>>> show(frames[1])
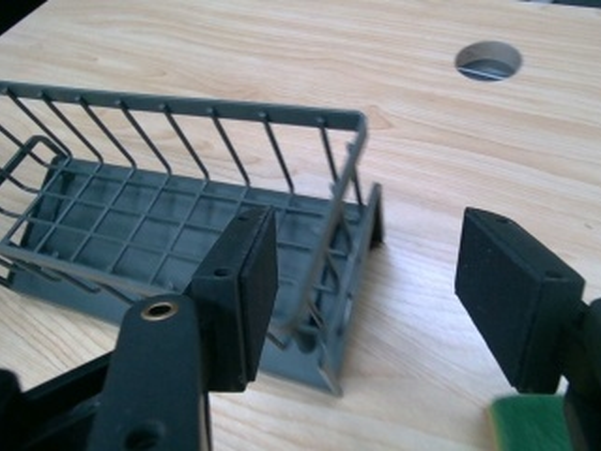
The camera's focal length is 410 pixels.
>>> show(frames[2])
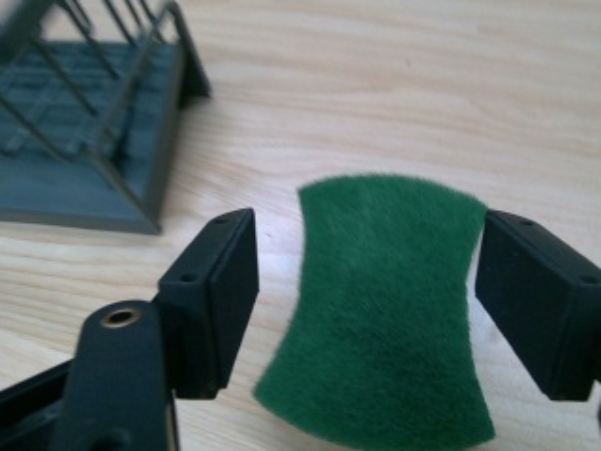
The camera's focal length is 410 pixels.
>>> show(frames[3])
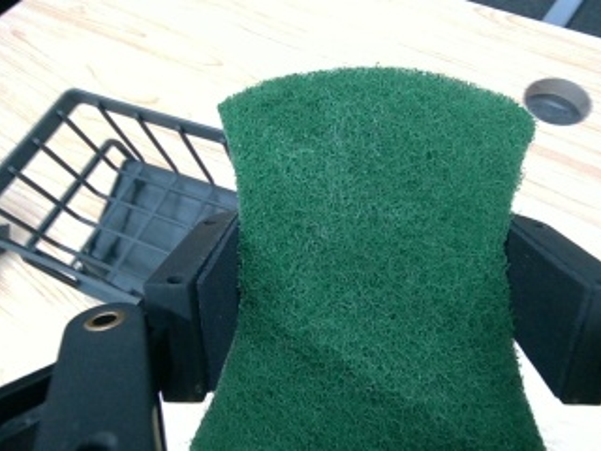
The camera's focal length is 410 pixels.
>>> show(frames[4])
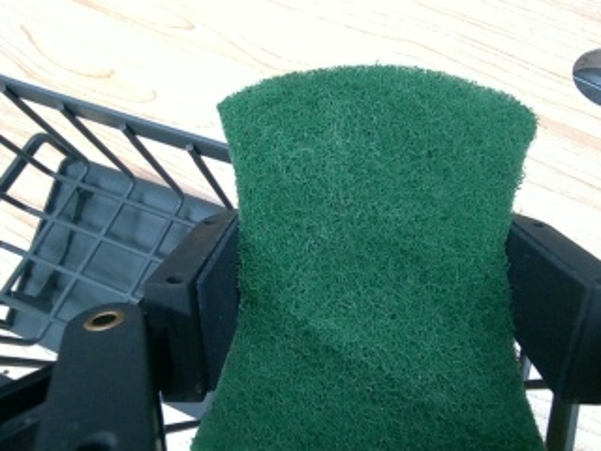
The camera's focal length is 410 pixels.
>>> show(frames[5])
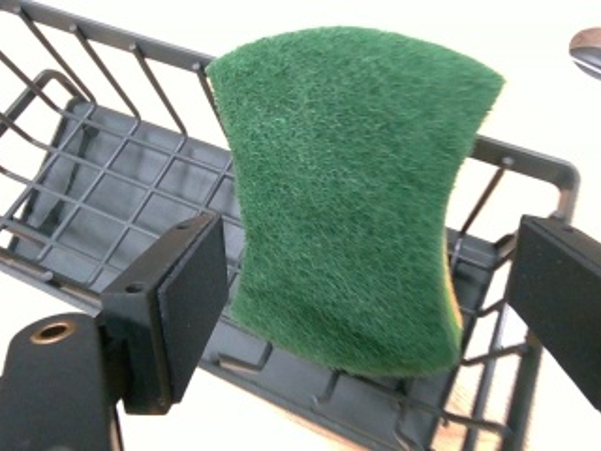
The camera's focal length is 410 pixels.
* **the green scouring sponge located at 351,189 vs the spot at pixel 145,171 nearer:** the green scouring sponge located at 351,189
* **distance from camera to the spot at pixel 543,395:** 7 in
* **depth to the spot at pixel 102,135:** 9 in
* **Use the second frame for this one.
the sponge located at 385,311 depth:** 5 in
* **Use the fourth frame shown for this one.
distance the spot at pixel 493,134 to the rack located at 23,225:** 11 in
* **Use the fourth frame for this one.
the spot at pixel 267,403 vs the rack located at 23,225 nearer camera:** the spot at pixel 267,403
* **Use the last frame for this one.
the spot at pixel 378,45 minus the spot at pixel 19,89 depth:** -8 in
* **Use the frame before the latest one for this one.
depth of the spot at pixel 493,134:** 3 in
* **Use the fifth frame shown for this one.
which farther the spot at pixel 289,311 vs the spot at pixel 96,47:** the spot at pixel 96,47
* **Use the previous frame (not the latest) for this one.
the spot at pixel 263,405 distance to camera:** 3 in
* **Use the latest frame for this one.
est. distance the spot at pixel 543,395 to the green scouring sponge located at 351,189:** 6 in
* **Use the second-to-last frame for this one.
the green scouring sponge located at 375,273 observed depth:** 3 in
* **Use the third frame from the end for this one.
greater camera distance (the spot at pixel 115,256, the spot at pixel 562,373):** the spot at pixel 115,256
